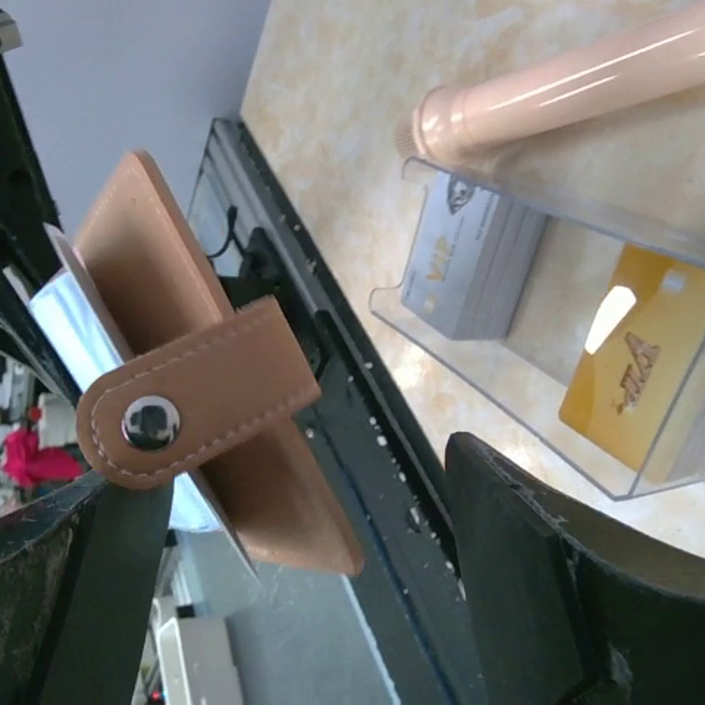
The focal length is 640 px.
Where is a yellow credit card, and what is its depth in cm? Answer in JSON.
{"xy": [661, 304], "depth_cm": 24.7}
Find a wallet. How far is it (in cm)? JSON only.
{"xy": [219, 363], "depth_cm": 11.0}
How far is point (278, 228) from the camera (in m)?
0.633
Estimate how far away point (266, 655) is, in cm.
65.7
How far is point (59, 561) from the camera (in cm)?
8.3
